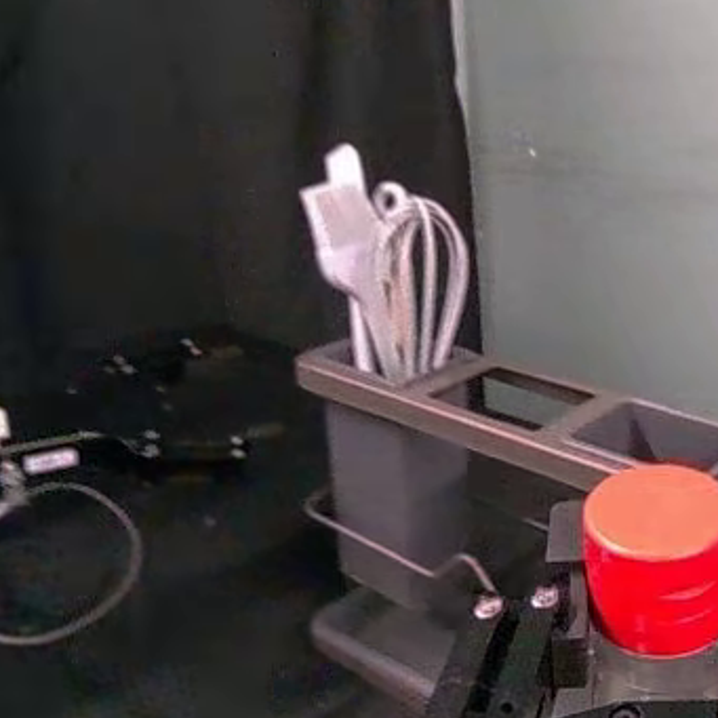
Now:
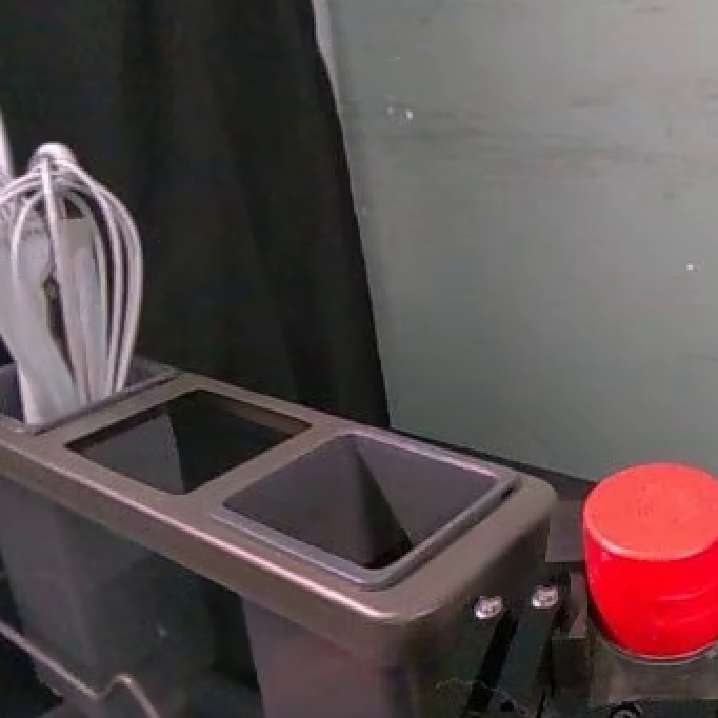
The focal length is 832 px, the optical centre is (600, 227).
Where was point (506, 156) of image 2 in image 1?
[619, 196]
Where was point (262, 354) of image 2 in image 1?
hidden
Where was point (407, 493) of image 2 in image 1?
[669, 444]
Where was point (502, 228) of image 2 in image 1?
[609, 258]
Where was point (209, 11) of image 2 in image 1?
[371, 54]
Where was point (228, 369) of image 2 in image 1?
hidden
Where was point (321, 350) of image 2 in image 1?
hidden
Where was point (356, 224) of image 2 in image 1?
[474, 246]
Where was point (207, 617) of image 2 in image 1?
[468, 539]
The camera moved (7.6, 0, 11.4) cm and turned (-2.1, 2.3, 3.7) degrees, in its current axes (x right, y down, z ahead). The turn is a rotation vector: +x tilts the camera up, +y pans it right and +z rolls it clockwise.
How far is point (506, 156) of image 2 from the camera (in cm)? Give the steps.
In image 1: (619, 196)
Lens distortion: small
With the camera's turn undone = (619, 196) rotated by (2.1, -2.3, -3.7) degrees = (583, 165)
Parallax in x = 583 − 506 = 77 px
Pixels from centre = 583 − 600 = -17 px
Depth = (focal length × move right − pixels from centre × move ahead) ÷ parallax = (832 × 7.6 − (-17) × 11.4) ÷ 77 = (6323.2 − (-193.8)) ÷ 77 = 6517 ÷ 77 = 84.6 cm
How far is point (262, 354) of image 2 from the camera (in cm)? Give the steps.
In image 1: hidden, so can't triangulate
Depth by eye ≈ 94.9 cm
